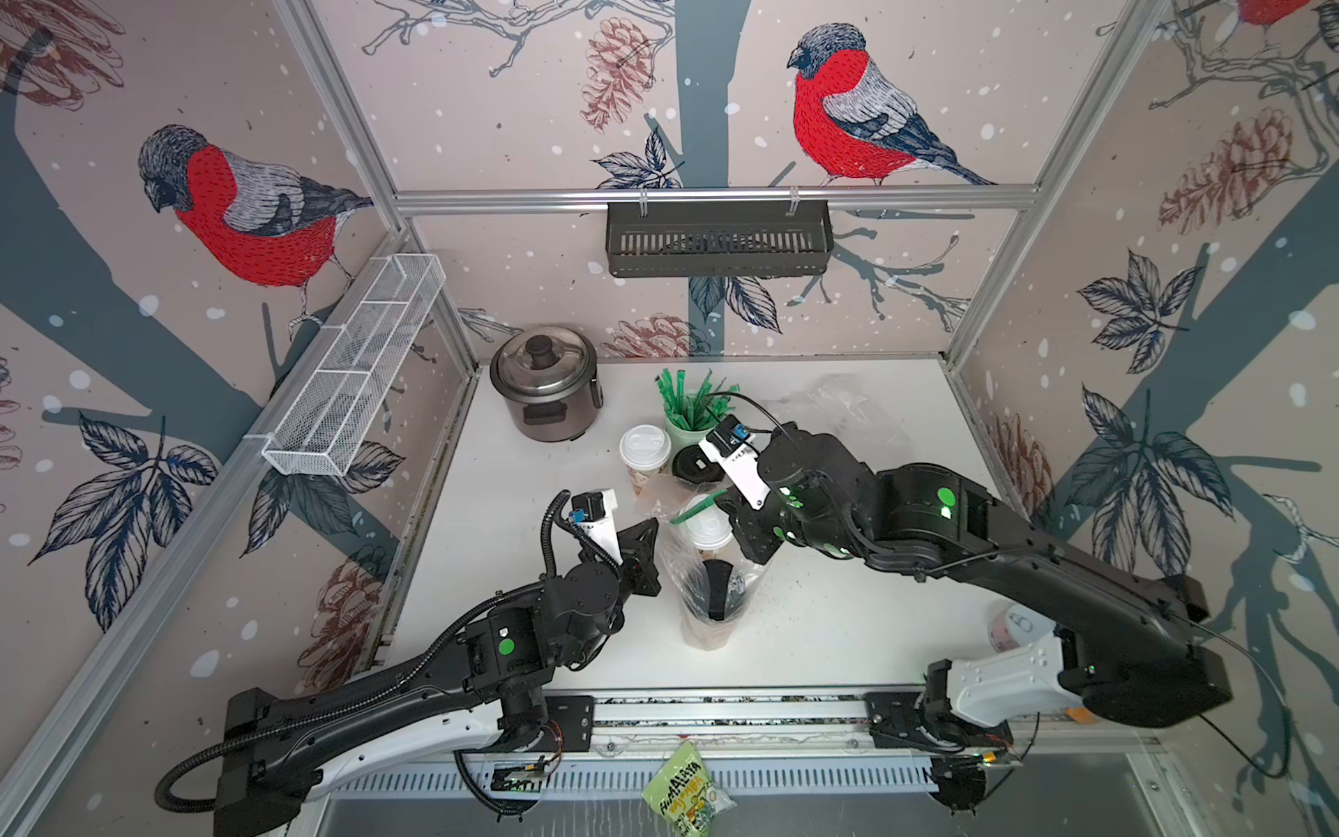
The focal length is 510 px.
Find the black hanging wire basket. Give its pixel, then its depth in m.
(647, 238), 0.961 m
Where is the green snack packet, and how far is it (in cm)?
(681, 789), 69.2 cm
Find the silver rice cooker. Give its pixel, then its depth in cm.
(549, 388), 94.5 cm
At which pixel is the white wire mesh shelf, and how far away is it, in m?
(314, 425), 0.719 m
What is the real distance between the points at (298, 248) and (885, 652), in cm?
110.0
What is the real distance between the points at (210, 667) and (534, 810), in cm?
44.1
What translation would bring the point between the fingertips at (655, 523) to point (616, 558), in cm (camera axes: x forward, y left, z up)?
-8.7, 4.2, -2.2
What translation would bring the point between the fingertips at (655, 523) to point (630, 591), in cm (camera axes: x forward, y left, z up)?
-9.5, 2.4, -6.0
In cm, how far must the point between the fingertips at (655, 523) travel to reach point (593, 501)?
14.1
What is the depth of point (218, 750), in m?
0.434
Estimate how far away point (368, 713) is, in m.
0.467
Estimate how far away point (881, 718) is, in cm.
74.5
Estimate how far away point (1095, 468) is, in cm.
81.3
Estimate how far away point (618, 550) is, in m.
0.610
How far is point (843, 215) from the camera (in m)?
1.009
